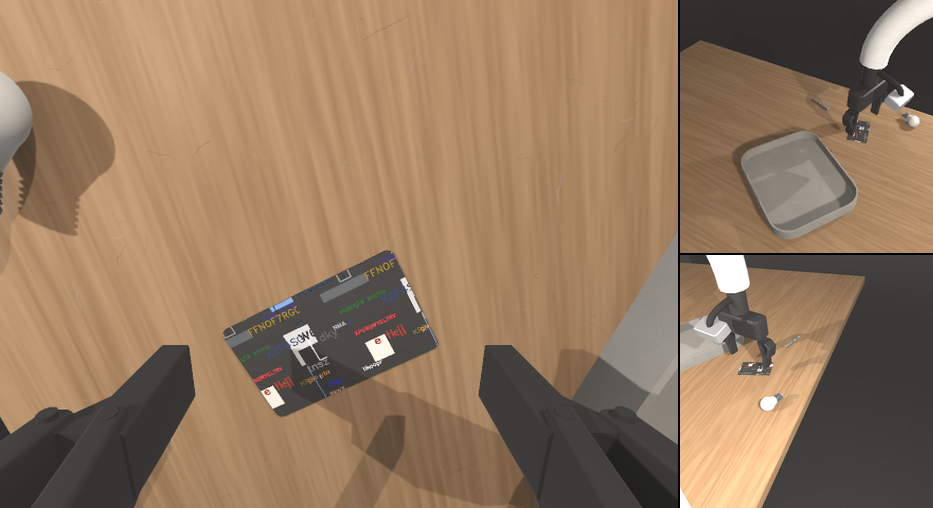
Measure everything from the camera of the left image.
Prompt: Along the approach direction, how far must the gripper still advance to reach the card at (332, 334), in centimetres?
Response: That'd be 3.7 cm.

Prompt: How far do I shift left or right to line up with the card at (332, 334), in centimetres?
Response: Probably 0.2 cm left.

